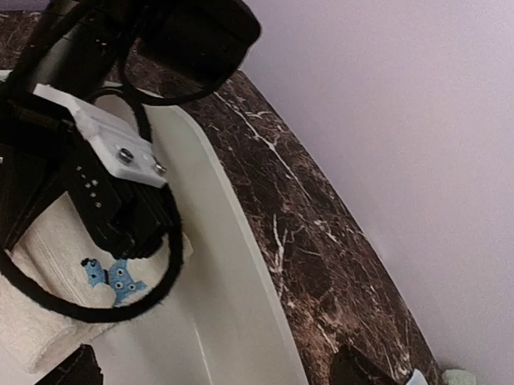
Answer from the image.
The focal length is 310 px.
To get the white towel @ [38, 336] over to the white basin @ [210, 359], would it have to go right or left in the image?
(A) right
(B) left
A
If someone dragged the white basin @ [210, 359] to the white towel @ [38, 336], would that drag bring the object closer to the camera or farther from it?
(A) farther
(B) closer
B
